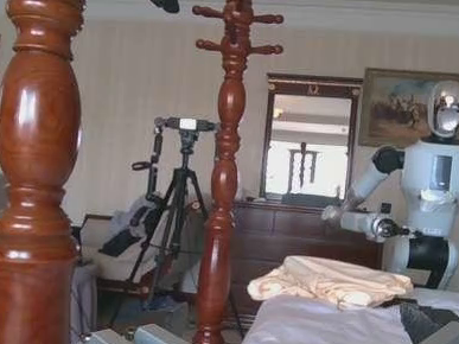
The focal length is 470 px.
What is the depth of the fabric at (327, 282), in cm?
147.4
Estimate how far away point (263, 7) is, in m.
3.730
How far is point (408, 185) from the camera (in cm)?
193.1
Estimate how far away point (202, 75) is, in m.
3.785
